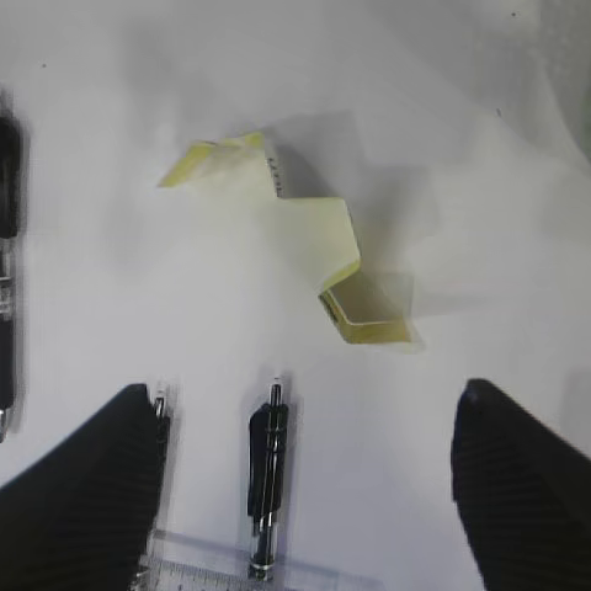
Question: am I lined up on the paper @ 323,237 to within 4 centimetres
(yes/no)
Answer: Yes

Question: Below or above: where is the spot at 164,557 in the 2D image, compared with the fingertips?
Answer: The spot at 164,557 appears below the fingertips in the 2D image.

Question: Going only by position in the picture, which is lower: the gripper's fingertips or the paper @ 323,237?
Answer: The gripper's fingertips are lower in the picture.

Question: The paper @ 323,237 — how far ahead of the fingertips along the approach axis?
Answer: Estimated 12.9 centimetres.

